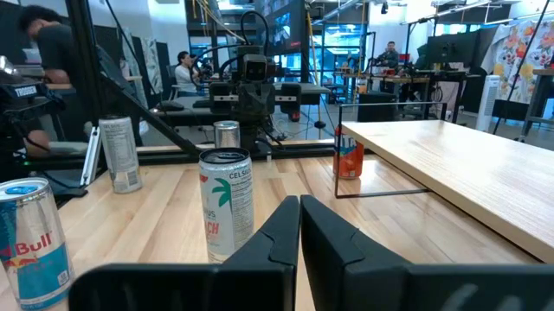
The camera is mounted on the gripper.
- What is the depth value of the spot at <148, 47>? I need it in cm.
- Roughly 452.4 cm.
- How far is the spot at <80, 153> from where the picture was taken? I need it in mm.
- Looks like 758 mm.
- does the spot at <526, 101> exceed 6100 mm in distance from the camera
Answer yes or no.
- No
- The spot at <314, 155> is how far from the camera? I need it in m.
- I'd say 0.792 m.
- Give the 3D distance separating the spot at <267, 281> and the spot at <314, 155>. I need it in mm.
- Close to 765 mm.
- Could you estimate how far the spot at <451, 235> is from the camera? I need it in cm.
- It's roughly 42.8 cm from the lens.
